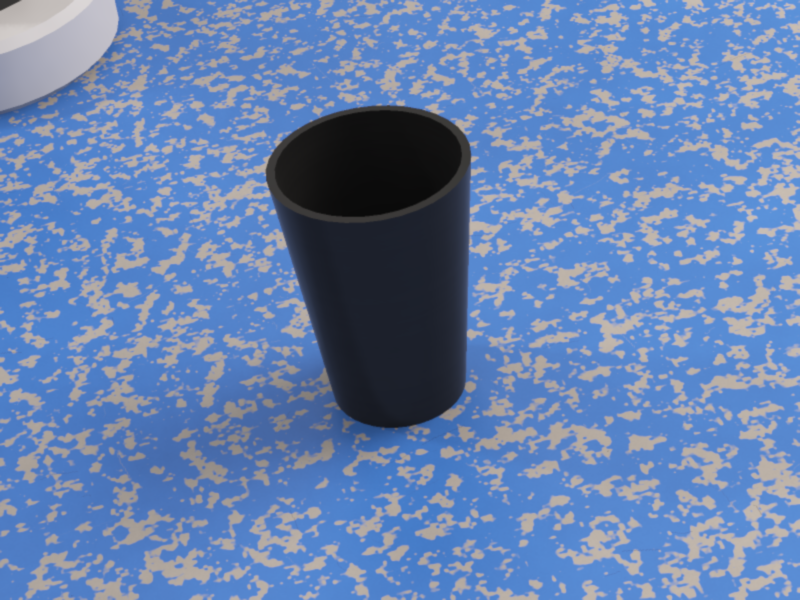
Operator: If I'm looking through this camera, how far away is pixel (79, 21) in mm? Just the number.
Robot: 909
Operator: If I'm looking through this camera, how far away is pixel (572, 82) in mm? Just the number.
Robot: 878
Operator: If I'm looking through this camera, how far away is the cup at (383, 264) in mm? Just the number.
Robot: 661
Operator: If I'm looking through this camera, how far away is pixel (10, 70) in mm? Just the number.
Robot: 893
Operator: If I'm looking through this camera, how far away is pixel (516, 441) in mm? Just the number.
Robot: 702
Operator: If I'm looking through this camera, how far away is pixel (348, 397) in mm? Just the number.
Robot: 712
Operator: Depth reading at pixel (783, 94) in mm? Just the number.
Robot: 853
